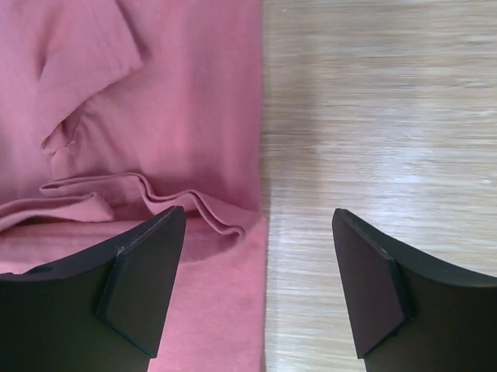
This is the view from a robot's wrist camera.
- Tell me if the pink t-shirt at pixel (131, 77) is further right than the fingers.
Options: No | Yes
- No
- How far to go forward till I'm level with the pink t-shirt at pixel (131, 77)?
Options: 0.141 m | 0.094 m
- 0.094 m
